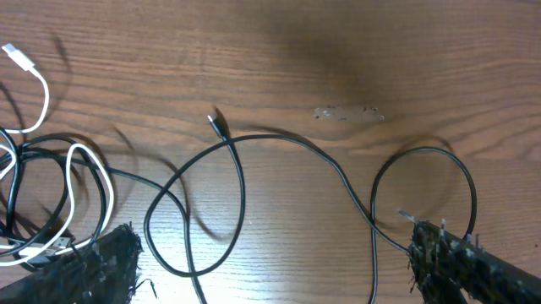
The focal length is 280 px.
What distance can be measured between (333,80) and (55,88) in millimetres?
299

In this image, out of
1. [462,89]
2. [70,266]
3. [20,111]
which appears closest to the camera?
[70,266]

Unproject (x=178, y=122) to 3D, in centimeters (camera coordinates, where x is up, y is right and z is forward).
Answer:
(3.1, -9.6, 29.5)

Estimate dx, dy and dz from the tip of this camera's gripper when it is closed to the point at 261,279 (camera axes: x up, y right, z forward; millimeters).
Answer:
(-107, -7, 208)

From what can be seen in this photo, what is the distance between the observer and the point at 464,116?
323 millimetres

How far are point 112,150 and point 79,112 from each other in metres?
0.052

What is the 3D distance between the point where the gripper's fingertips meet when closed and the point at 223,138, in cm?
20.9

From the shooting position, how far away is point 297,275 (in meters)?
0.306

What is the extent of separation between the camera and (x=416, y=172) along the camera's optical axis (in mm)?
317

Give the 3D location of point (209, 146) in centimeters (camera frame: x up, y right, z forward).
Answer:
(0.5, -6.4, 29.8)

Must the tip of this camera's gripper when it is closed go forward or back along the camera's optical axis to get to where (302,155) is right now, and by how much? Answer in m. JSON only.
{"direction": "forward", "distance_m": 0.212}

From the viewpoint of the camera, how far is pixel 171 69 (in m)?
0.295

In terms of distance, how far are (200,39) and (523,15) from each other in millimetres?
386

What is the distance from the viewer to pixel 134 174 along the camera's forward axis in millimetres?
291

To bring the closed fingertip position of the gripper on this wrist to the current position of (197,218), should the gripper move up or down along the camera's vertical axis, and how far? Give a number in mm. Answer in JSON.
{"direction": "down", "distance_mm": 38}

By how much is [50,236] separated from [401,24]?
0.451 meters

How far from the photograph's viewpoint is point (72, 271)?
6.9 cm

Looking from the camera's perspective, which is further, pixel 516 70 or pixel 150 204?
pixel 516 70

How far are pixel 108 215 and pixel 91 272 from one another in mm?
246

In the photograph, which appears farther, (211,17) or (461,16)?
(461,16)

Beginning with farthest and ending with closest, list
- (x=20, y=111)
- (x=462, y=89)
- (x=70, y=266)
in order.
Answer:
1. (x=462, y=89)
2. (x=20, y=111)
3. (x=70, y=266)

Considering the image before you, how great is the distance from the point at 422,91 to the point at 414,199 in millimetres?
127

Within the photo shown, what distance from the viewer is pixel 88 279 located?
2.82 inches

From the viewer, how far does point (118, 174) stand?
0.872ft

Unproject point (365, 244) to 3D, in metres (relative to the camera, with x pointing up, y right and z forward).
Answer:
(-0.107, 0.111, 0.312)

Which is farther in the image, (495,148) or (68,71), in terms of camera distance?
(495,148)

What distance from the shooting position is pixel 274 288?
304 millimetres
